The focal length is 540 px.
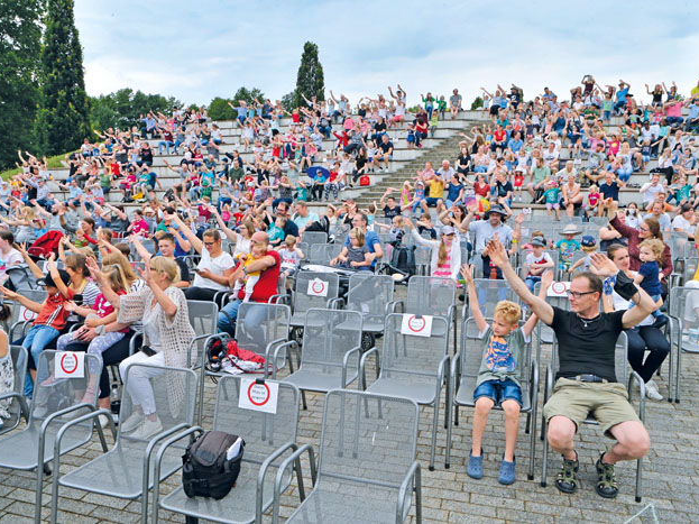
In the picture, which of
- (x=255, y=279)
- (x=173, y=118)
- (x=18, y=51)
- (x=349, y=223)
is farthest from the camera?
(x=18, y=51)

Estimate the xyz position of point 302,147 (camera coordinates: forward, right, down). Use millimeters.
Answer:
(19385, -1687, -4092)

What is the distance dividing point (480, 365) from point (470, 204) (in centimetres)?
686

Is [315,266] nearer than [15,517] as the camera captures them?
No

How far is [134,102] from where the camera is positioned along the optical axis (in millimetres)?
76778

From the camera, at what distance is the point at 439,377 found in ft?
13.4

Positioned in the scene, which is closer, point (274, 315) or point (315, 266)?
point (274, 315)

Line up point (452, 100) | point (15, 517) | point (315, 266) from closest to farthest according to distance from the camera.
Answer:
1. point (15, 517)
2. point (315, 266)
3. point (452, 100)

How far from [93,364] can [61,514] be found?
1.01m

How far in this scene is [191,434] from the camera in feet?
11.8

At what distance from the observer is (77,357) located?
13.1 ft

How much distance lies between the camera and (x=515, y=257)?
9187mm

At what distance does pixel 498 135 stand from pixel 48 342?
15.1 m

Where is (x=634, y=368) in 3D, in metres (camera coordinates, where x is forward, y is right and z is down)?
(5.33, 2.78, 1.04)

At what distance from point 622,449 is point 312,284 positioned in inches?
150

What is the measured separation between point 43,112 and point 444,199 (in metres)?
30.5

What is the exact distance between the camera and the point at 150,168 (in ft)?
72.2

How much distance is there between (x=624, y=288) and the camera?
3.96 metres

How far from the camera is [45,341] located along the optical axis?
517 centimetres

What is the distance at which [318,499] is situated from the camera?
307 centimetres

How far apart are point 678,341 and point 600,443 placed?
151cm

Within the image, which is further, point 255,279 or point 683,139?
point 683,139

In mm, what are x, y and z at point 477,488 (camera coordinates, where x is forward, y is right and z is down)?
(3845, 902, 1600)
